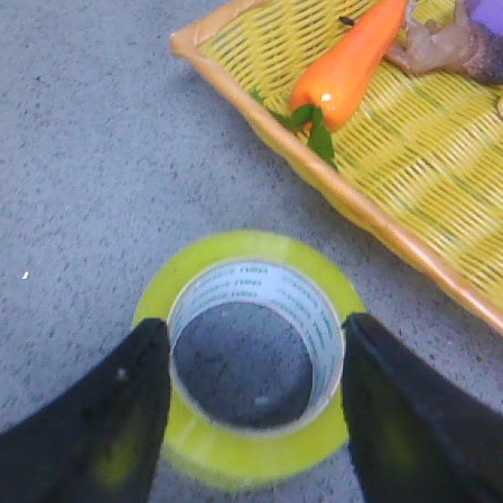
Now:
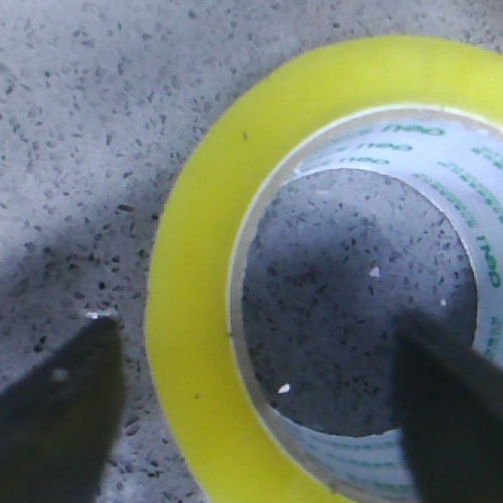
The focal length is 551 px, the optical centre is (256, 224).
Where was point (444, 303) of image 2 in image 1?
[294, 372]
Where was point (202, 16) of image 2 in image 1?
[165, 234]
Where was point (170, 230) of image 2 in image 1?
[145, 308]
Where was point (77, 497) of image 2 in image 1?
on the gripper
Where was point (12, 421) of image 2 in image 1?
on the gripper
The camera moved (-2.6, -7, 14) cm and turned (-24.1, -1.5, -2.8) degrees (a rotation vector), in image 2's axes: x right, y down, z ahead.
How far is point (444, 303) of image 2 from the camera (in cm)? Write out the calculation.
Same point in image 1: (294, 372)
Lens distortion: small
Corrected for the turn = (294, 372) rotated by (24.1, 1.5, 2.8) degrees = (306, 138)
Parallax in y = 138 - 303 = -165 px
Pixels from centre = 138 - 224 = -86 px
Depth = (focal length * move down - pixels from centre * move ahead) / parallax = (551 * (-7) - (-86) * 14) / (-165) = (-3857 - (-1204)) / (-165) = -2653 / (-165) = 16.1 cm
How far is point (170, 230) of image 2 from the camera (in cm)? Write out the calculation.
Same point in image 1: (145, 308)
Lens distortion: small
Corrected for the turn = (145, 308) rotated by (24.1, 1.5, 2.8) degrees = (159, 67)
Parallax in y = 67 - 230 = -163 px
Pixels from centre = 67 - 224 = -157 px
Depth = (focal length * move down - pixels from centre * move ahead) / parallax = (551 * (-7) - (-157) * 14) / (-163) = (-3857 - (-2198)) / (-163) = -1659 / (-163) = 10.2 cm
